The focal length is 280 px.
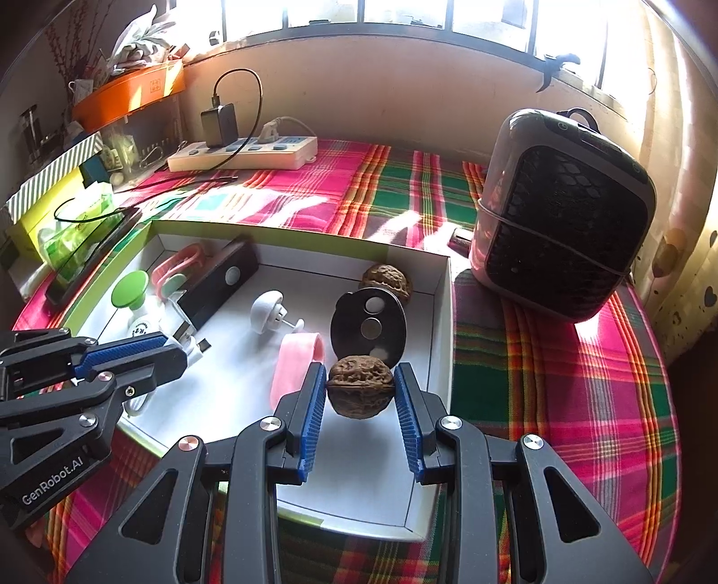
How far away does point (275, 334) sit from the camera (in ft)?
0.526

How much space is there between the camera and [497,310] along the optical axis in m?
0.178

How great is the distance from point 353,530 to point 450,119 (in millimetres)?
499

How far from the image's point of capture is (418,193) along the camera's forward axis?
0.287 metres

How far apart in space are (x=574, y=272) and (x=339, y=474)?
0.177 m

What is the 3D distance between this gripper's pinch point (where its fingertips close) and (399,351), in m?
0.024

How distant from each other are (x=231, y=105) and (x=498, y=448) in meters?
0.478

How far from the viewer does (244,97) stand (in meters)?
0.397

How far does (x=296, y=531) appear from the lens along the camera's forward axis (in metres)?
0.091

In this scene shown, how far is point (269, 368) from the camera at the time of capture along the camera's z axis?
0.479ft

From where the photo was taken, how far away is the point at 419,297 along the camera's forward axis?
0.180 m

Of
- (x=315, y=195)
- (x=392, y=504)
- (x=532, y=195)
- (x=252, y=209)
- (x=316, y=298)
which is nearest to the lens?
(x=392, y=504)

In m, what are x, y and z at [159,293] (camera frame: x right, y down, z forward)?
(-0.144, -0.006, 0.164)

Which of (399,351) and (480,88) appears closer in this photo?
(399,351)

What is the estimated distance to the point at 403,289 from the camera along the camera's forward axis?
0.508ft

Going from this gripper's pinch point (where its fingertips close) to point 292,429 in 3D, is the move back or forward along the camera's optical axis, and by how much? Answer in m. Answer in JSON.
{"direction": "back", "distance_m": 0.052}

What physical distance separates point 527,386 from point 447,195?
23.1cm

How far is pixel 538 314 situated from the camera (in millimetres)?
177

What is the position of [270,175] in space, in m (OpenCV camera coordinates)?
(-0.107, -0.156, 0.307)

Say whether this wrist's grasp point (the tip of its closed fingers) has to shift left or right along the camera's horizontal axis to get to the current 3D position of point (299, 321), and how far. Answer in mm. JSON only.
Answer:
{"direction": "left", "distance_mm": 33}

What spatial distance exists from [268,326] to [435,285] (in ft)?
0.350

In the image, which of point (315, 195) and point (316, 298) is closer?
point (316, 298)

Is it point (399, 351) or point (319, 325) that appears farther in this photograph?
point (319, 325)

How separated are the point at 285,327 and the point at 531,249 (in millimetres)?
158

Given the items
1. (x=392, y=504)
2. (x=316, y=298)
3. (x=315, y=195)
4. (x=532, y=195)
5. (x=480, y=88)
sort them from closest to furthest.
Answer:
(x=392, y=504) < (x=532, y=195) < (x=316, y=298) < (x=315, y=195) < (x=480, y=88)

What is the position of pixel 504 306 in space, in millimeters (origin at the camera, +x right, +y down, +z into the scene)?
(107, 3, 181)

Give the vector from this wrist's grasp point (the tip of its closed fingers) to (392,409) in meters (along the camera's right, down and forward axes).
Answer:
(0.017, 0.019, 0.004)
